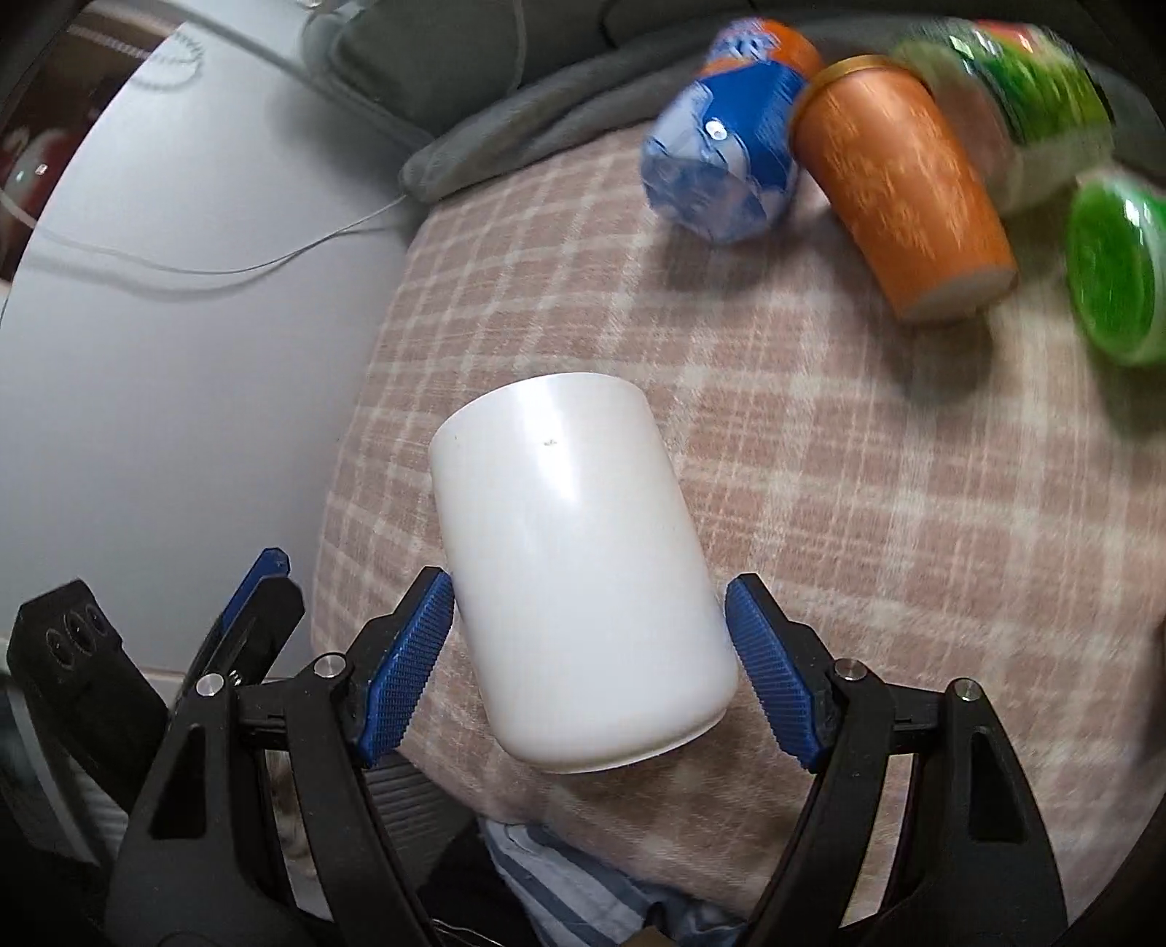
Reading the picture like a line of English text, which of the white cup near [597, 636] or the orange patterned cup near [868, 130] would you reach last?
The orange patterned cup
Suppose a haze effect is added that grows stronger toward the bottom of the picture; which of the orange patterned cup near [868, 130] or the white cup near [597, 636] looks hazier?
The white cup
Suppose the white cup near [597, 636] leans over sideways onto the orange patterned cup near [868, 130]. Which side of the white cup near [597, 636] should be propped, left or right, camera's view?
Right
